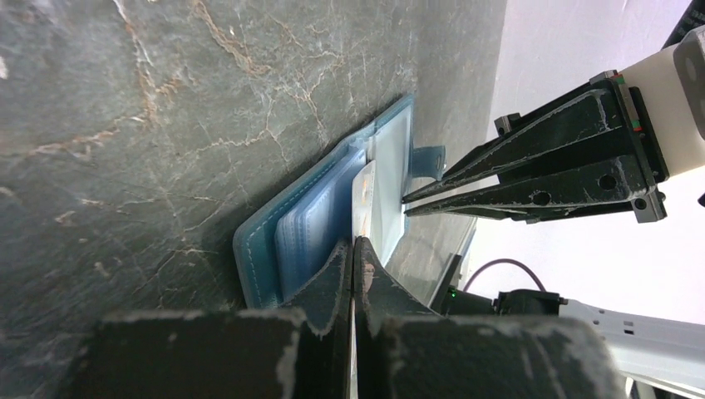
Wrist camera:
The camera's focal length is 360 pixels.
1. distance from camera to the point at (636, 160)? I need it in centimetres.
17.0
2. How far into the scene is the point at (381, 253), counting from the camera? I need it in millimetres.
208
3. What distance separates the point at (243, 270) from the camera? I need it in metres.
0.109
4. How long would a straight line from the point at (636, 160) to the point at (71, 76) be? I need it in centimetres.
21.2
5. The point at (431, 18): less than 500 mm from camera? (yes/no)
yes
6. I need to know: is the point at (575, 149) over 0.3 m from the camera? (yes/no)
no
